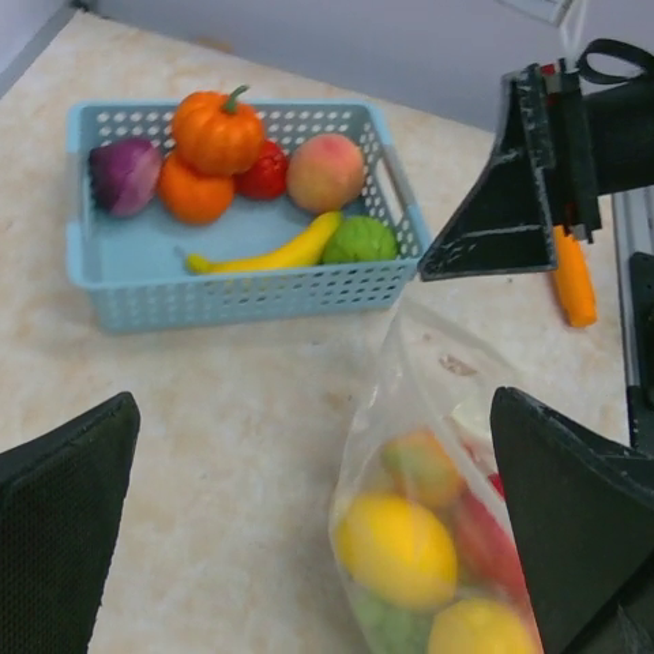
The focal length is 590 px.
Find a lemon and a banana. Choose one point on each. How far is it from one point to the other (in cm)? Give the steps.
Lemon: at (394, 538), depth ≈ 35.2 cm
Banana: at (301, 244), depth ≈ 54.0 cm
Gap in the image plane ≈ 21.1 cm
Depth gap = 54.0 − 35.2 = 18.8 cm
Distance = √(gap in the image plane² + depth gap²) = √(21.1² + 18.8²) = 28.3 cm
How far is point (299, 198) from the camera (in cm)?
59.3
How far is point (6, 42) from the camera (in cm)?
66.1
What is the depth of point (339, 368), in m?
0.527
